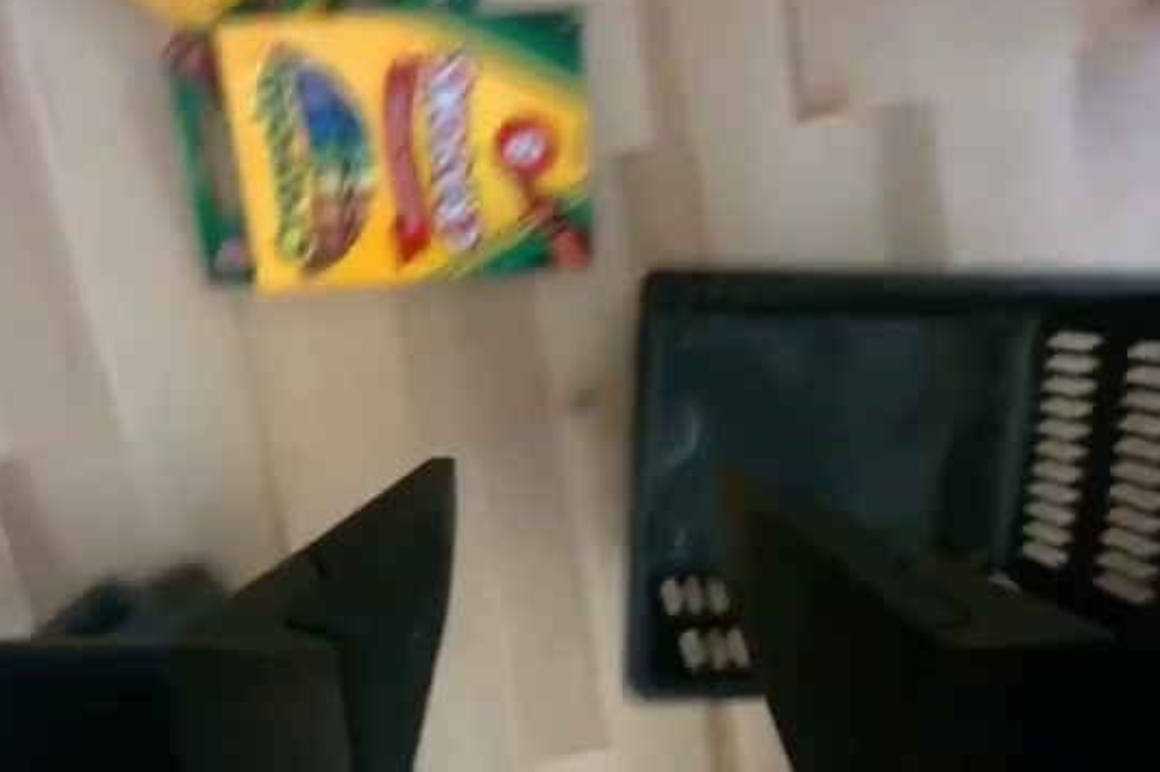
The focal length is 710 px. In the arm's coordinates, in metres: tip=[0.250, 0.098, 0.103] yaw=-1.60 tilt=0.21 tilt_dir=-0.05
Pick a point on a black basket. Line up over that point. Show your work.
Black basket: pixel (930, 459)
Where the gripper would land: (564, 383)
Gap right in the picture ≈ 0.123 m
Gap up in the picture ≈ -0.025 m
Picture right, in the arm's axes = (cos(yaw), sin(yaw)) = (cos(-1.60), sin(-1.60)) = (-0.029, -1.000)
Picture up, in the arm's axes = (-sin(yaw), cos(yaw)) = (1.000, -0.029)
Move = gap right * picture right + gap up * picture up = 0.123 * (-0.029, -1.000) + (-0.025) * (1.000, -0.029) = (-0.029, -0.122) m
New position = tip + move = (0.250, 0.098) + (-0.029, -0.122) = (0.221, -0.024) m
Distance to move = sqrt((-0.029)^2 + (-0.122)^2) = 0.125 m
Already lined up (within 0.02 m)? 0.125 >= 0.02, so no
